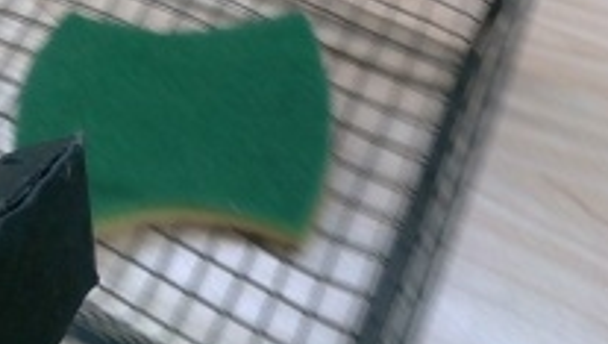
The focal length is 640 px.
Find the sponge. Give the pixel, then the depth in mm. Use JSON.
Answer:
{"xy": [183, 124], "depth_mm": 203}

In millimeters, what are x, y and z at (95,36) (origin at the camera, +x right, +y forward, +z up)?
(-70, 214, 46)

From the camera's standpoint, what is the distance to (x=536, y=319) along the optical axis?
20.6 centimetres

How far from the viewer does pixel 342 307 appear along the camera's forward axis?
0.684 feet

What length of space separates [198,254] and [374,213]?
60 mm

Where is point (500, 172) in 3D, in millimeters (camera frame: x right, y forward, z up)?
(69, 223, 0)

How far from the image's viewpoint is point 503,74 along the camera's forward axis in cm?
23.6

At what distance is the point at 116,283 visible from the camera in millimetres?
212

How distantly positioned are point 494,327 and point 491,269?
0.061ft

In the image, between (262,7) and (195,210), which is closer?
(195,210)

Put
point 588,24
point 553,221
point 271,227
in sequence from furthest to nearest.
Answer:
point 588,24, point 553,221, point 271,227

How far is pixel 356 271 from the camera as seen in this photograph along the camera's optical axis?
0.21 metres

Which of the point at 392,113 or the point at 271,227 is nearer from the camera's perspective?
the point at 271,227

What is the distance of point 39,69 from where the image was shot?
0.21m

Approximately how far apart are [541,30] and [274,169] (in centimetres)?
12.3

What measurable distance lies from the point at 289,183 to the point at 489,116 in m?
0.08

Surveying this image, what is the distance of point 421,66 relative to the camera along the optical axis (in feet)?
0.78

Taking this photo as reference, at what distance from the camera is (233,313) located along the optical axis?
0.21 meters
